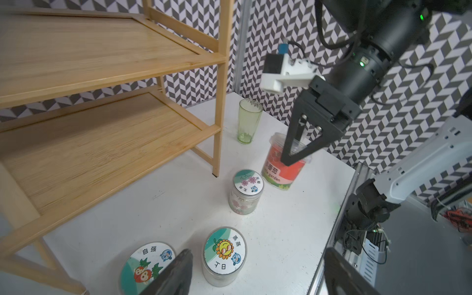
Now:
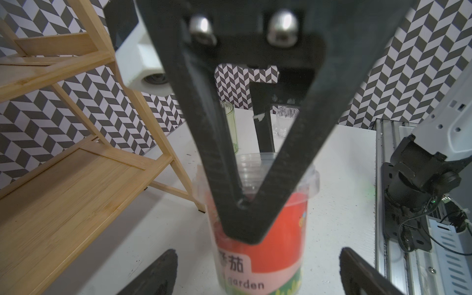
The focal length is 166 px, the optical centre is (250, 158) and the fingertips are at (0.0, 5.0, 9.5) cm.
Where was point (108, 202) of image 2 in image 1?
[178, 141]
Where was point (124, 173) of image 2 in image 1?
[186, 126]
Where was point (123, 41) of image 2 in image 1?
[267, 73]
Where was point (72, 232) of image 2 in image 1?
[155, 150]
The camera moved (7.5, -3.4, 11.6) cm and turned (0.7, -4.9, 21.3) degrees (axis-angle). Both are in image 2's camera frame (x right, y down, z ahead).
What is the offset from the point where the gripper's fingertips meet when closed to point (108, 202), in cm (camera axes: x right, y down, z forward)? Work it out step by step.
In image 1: (178, 141)
Lens distortion: small
Without the rotation = (178, 141) rotated by (-0.7, 4.9, -21.3) degrees = (193, 167)
Parallax in x = 193 - 108 = 85 px
Pixels from centre = 193 - 250 = -57 px
Depth = (focal length × move right - pixels from centre × move ahead) / parallax = (166 × 7.5 - (-57) × 11.6) / 85 = (1245 - (-661.2)) / 85 = 1906.2 / 85 = 22.4 cm
Right of the camera ≈ -19.4 cm
Down from the camera ≈ 5.7 cm
Offset = (right, down, depth) - fingertips = (-19.4, 5.7, 22.4) - (0.0, 5.0, 9.5) = (-19.4, 0.7, 12.9) cm
Would the fingertips close on that exact spot? no
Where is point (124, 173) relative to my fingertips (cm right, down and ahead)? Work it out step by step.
In image 1: (186, 126)
Lens distortion: small
Without the rotation = (186, 126) rotated by (-0.7, 4.9, -21.3) degrees = (195, 151)
Parallax in x = 195 - 124 = 71 px
Pixels from centre = 195 - 250 = -55 px
Depth = (focal length × move right - pixels from centre × move ahead) / parallax = (166 × 7.5 - (-55) × 11.6) / 71 = (1245 - (-638)) / 71 = 1883 / 71 = 26.5 cm
Right of the camera ≈ -20.4 cm
Down from the camera ≈ 2.4 cm
Offset = (right, down, depth) - fingertips = (-20.4, 2.4, 26.5) - (0.0, 5.0, 9.5) = (-20.4, -2.6, 17.0) cm
Would the fingertips close on that exact spot? no
